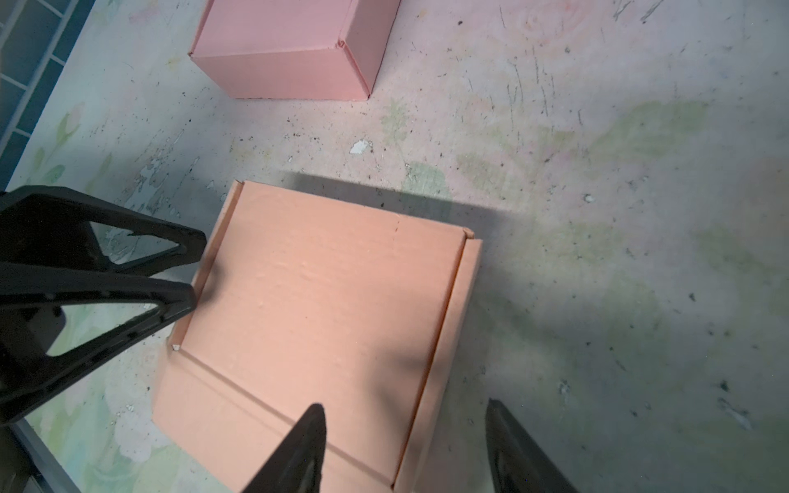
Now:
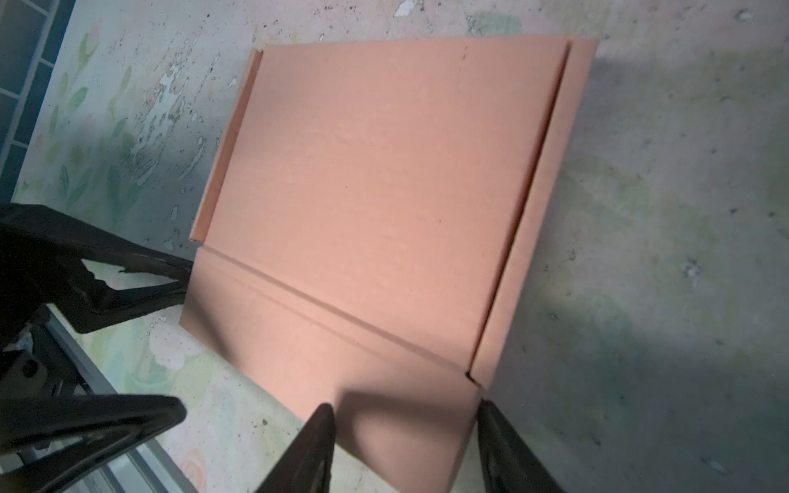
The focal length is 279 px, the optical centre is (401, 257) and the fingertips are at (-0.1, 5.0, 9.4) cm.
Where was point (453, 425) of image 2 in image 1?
out of view
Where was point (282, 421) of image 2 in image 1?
out of view
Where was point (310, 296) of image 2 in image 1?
[272, 408]
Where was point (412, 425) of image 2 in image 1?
out of view
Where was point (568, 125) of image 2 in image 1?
[462, 299]
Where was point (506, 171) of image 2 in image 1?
[422, 326]
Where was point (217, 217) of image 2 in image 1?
[194, 325]
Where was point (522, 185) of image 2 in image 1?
[432, 338]
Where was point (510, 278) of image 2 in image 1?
[422, 412]
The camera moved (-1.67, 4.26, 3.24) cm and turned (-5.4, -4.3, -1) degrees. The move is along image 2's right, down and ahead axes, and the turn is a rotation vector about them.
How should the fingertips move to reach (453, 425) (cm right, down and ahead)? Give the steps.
In image 1: out of view, so can't triangulate
Estimated depth ~ 8.3 cm
Right of the camera ~ 1.6 cm
Down from the camera ~ 4.7 cm
From the fingertips = (right, down, depth) - fingertips = (1.6, 4.7, 8.3) - (-0.1, 5.0, 9.4) = (1.7, -0.3, -1.1) cm
Would closing now pinch that exact spot? yes
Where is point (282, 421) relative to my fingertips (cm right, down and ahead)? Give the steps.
In image 1: out of view, so can't triangulate
Estimated depth ~ 15.8 cm
Right of the camera ~ -6.7 cm
Down from the camera ~ 8.7 cm
From the fingertips = (right, down, depth) - fingertips = (-6.7, 8.7, 15.8) - (-0.1, 5.0, 9.4) = (-6.6, 3.7, 6.4) cm
Would closing now pinch that exact spot? no
